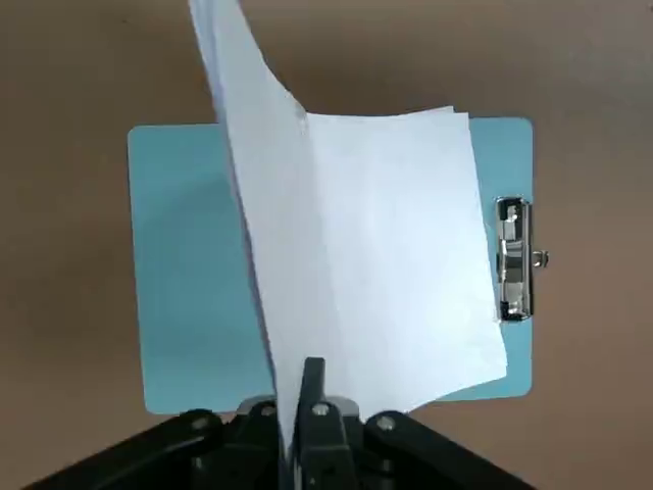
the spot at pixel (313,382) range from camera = 130 millimetres.
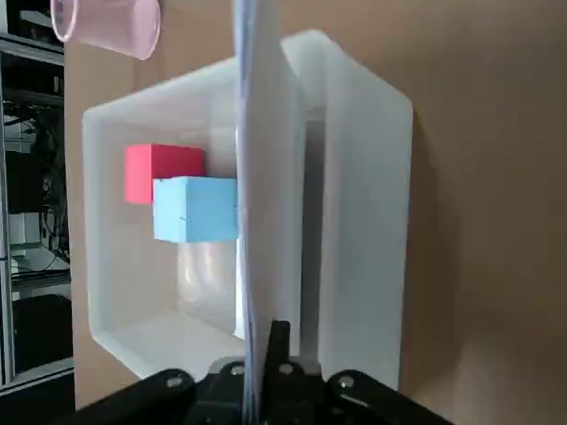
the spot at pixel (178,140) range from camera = 442 millimetres.
